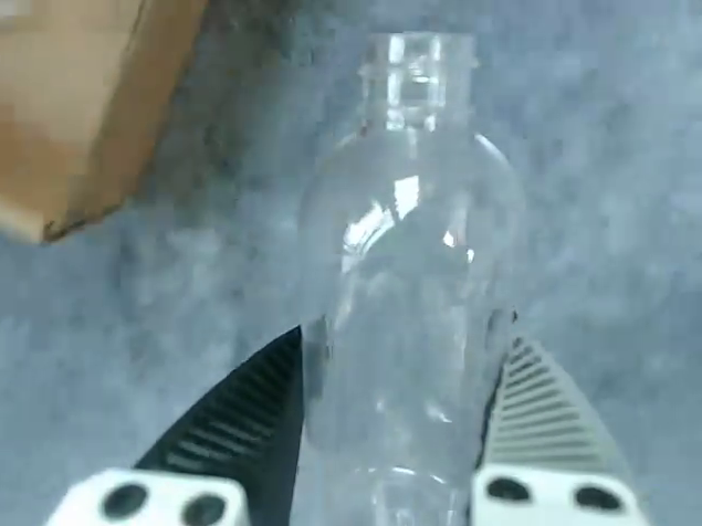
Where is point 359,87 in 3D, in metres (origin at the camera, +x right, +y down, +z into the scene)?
(0.003, -0.053, 0.152)

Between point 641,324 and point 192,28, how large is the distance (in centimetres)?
17.1

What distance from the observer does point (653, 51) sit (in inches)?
5.62

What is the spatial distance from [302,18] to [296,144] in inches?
1.43

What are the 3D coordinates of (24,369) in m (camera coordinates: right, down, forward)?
(-0.128, 0.042, 0.196)

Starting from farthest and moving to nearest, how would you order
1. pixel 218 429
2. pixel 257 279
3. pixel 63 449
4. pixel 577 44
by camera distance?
pixel 63 449, pixel 257 279, pixel 577 44, pixel 218 429

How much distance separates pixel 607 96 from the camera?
147mm

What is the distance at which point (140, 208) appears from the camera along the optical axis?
170 millimetres

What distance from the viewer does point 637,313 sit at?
6.62 inches

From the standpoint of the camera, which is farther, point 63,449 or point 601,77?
point 63,449

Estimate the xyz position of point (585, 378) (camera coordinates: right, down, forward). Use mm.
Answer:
(83, 41, 178)

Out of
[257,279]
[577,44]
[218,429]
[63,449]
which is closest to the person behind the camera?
[218,429]

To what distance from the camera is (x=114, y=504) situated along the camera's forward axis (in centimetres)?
7.5

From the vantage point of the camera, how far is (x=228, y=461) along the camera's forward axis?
86mm

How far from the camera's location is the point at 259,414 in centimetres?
9.7

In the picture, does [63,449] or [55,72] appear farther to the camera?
[63,449]

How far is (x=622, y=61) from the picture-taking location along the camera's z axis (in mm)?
144

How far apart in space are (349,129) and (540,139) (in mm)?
58

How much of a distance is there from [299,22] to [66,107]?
0.08 metres

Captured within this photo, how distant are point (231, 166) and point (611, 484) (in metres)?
0.14

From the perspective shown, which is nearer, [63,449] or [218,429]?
[218,429]

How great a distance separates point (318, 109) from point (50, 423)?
0.17m

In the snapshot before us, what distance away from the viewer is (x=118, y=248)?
17.6cm
